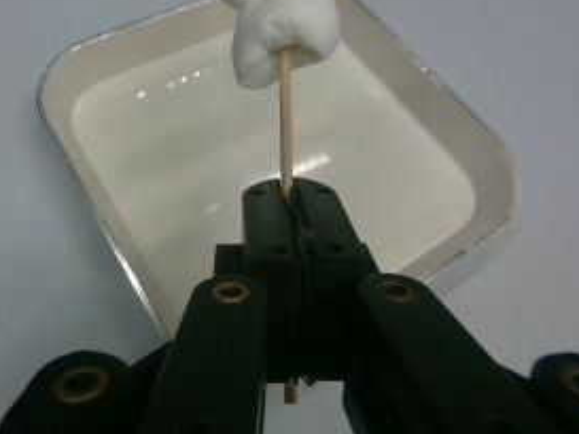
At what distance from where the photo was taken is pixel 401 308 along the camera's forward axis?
7.2cm

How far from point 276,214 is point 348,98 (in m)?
0.131

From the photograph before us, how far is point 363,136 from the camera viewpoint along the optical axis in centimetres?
20.5

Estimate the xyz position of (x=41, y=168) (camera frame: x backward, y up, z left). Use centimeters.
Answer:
(-17.2, 1.9, 9.8)

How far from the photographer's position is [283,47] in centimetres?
10.7

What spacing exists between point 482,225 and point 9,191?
18.2cm

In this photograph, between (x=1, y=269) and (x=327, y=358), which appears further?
(x=1, y=269)

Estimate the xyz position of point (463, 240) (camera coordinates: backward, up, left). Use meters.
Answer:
(-0.181, -0.009, -0.065)

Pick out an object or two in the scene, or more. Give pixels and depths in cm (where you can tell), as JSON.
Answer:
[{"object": "thin wooden skewer", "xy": [285, 123]}, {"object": "white square dish", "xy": [431, 174], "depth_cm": 20.2}]

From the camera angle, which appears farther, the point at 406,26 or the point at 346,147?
the point at 406,26

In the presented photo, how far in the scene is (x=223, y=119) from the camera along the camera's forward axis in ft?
0.642

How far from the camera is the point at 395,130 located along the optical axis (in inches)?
8.24

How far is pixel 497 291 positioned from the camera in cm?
18.5

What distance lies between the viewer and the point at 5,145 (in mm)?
173

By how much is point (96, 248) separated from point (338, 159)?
0.103 meters

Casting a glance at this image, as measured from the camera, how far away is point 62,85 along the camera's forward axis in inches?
6.93

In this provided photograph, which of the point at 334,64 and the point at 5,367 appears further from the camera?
the point at 334,64

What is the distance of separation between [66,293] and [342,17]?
6.88 inches
